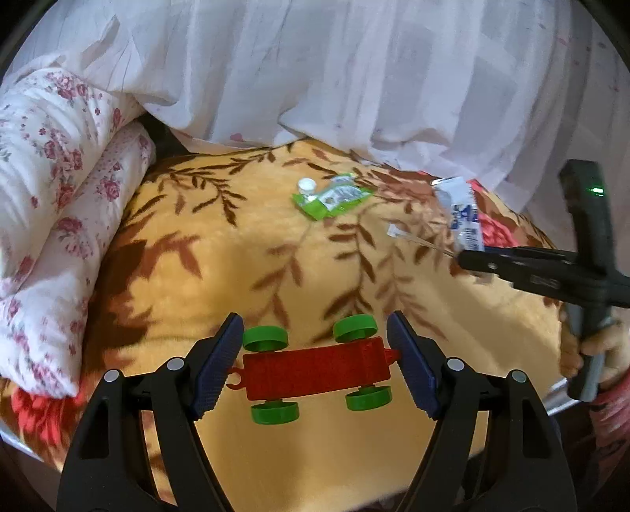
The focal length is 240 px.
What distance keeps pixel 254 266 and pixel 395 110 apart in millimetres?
465

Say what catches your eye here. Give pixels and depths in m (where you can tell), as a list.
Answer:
- white sheet [334,71]: 0.389 m
- wrapper [465,217]: 0.193 m
- small clear scrap [395,230]
- floral quilt roll [50,220]

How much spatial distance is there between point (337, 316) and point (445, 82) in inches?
22.46

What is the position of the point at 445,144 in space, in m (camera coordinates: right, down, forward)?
(0.333, -0.289, 0.514)

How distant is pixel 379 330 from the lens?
26.6 centimetres

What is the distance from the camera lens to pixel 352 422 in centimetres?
17.5

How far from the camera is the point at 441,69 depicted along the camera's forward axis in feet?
1.252

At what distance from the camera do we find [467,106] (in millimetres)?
473

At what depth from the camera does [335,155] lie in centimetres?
55.4

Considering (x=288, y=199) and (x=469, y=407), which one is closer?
(x=469, y=407)

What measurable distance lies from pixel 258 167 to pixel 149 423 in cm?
47.9

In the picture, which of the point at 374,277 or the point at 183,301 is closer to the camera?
the point at 183,301

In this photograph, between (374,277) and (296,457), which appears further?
(374,277)

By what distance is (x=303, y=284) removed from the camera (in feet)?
0.976

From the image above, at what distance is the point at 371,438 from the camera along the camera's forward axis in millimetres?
165

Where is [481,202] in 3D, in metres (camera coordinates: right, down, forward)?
(0.463, -0.150, 0.553)

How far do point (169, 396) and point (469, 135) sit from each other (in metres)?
0.786

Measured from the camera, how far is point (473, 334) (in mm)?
257
